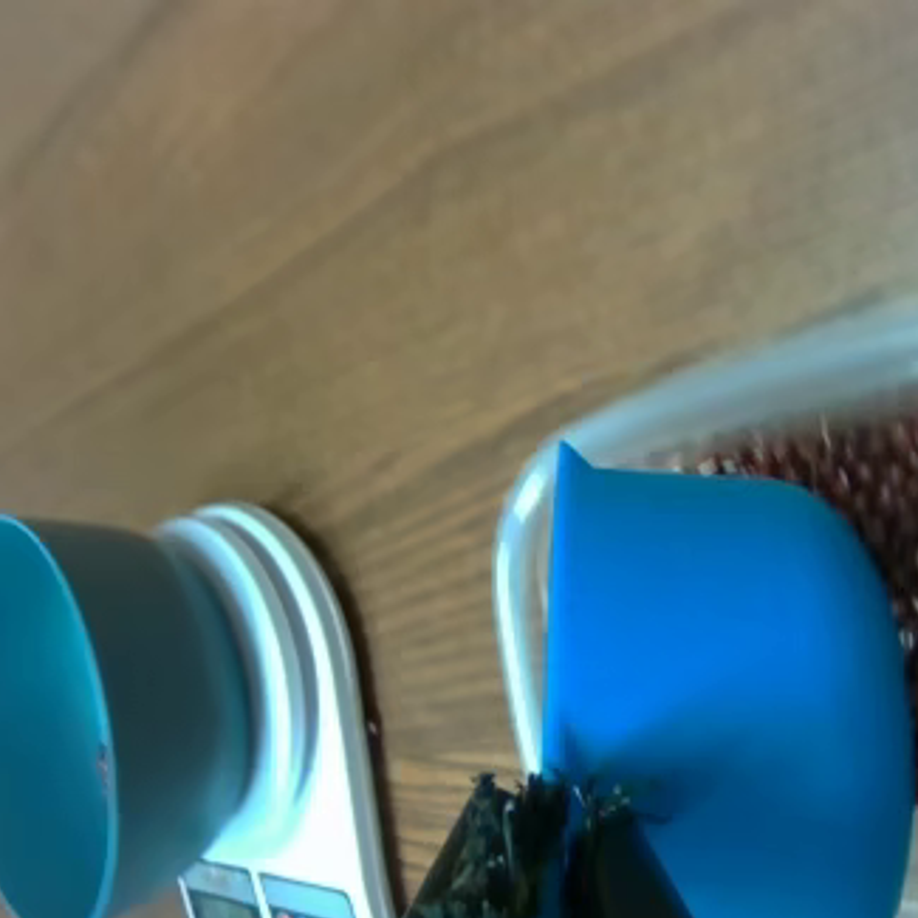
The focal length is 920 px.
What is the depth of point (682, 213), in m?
0.270
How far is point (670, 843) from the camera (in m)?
0.097
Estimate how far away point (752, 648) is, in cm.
10.6
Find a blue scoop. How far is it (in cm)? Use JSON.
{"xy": [724, 682], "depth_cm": 10.2}
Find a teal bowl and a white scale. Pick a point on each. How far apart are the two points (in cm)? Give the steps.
Teal bowl: pixel (69, 574), depth ≈ 31.4 cm
White scale: pixel (289, 902), depth ≈ 38.8 cm
Gap in the image plane ≈ 15.4 cm
Depth gap = 38.8 − 31.4 = 7.4 cm
Total distance = √(gap in the image plane² + depth gap²) = √(15.4² + 7.4²) = 17.1 cm
